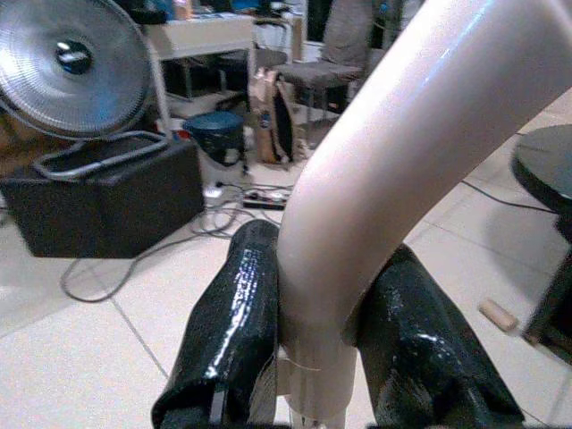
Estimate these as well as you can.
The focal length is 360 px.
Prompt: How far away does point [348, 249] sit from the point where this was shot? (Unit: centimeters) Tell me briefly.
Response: From the lens, point [348, 249] is about 6.4 cm away.

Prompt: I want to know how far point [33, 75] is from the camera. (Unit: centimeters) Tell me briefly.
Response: In this image, the depth of point [33, 75] is roughly 95.4 cm.

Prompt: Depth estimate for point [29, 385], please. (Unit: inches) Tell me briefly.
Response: From the viewpoint of this photo, point [29, 385] is 32.3 in away.

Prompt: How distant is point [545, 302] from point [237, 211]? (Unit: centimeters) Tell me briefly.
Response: A string stretched from point [237, 211] to point [545, 302] would measure 98.1 cm.

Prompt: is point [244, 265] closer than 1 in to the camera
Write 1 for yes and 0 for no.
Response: 0

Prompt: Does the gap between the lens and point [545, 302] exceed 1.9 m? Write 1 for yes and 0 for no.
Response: 0

